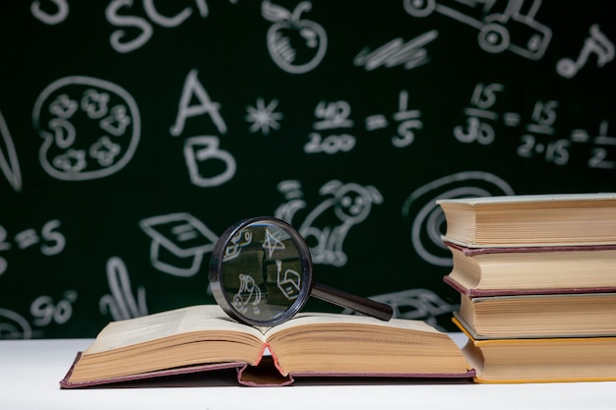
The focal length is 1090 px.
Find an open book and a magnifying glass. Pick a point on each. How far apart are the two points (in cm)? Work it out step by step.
Open book: pixel (249, 346), depth ~ 73.5 cm
Magnifying glass: pixel (273, 274), depth ~ 79.4 cm
Offset across the image ~ 4.7 cm
Depth offset = 79.4 - 73.5 = 5.9 cm
Straight-line distance = sqrt(offset across the image**2 + depth offset**2) = sqrt(4.7**2 + 5.9**2) = 7.5 cm
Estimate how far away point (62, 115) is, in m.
0.902
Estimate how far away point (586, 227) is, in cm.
75.5
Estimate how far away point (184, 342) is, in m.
0.733
